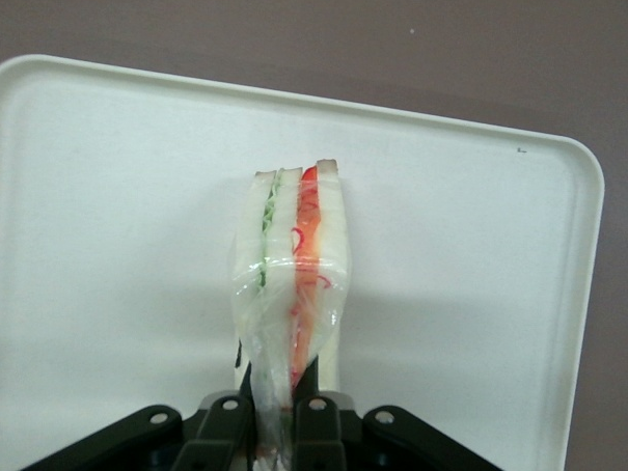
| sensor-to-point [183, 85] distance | 0.239 m. |
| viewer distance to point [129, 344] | 0.242 m. |
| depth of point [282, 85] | 0.250 m. |
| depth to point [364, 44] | 0.255 m. |
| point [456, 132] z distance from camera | 0.261 m. |
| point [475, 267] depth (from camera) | 0.266 m. |
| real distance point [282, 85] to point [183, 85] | 0.059 m. |
